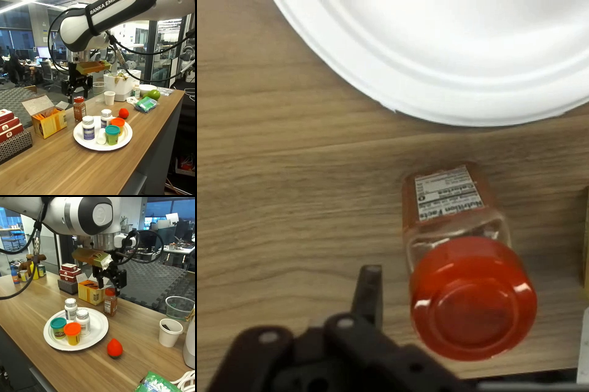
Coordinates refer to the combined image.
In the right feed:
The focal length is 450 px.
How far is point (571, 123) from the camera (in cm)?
23.3
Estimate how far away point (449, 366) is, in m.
0.303
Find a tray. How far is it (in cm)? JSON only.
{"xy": [478, 104], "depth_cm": 21.0}
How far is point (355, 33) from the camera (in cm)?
20.1
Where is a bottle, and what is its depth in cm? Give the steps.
Position in the image: (473, 301)
Edge pixels: (410, 274), (513, 251)
Size in the image = sqrt((513 - 410)^2 + (274 - 251)^2) = 106 px
Real size: about 3.6 cm
Depth = focal length * real size / size in the image = 450 * 3.6 / 106 = 15.3 cm
